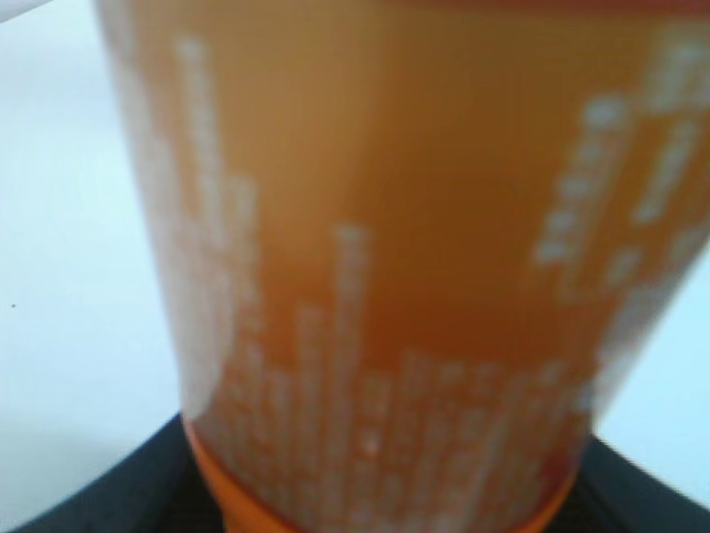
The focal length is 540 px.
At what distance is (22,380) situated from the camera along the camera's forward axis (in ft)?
0.577

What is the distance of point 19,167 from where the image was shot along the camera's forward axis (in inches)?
9.09

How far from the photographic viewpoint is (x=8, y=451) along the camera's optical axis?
6.36 inches

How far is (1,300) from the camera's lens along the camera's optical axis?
0.630ft

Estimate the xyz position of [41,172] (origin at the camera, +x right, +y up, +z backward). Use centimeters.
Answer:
(-13.3, 3.3, -23.1)

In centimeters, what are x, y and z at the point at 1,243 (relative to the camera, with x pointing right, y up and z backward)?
(-13.3, 0.3, -20.5)

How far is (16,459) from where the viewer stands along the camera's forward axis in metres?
0.161

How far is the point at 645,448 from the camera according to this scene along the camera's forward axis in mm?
177

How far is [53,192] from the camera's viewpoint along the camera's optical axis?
0.225 m

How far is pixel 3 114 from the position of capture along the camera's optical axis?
0.250 meters

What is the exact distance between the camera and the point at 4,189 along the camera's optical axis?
222mm

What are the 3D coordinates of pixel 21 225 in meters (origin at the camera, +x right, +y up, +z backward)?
(-0.130, 0.010, -0.212)

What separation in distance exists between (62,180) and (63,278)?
5.1 cm
